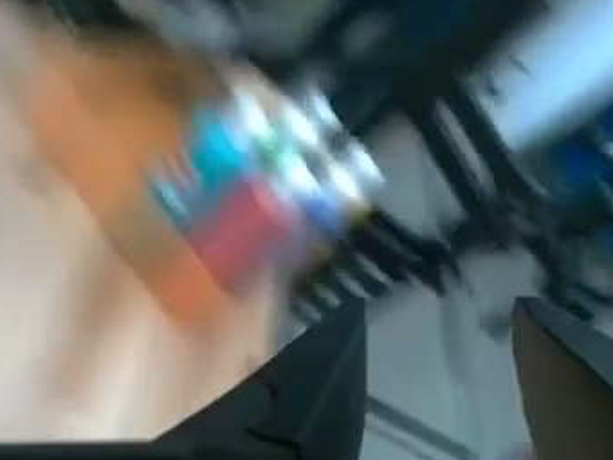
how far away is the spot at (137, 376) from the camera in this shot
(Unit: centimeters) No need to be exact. Its depth is about 46 cm.
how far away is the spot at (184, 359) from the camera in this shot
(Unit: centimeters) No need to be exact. Its depth is about 50 cm.
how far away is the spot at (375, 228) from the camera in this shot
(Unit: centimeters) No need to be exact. Its depth is about 82 cm.
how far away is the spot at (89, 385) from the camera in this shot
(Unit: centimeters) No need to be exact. Its depth is about 43 cm.
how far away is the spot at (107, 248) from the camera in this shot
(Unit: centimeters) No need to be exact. Its depth is about 51 cm.
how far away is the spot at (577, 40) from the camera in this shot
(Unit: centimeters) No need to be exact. Its depth is about 352 cm.
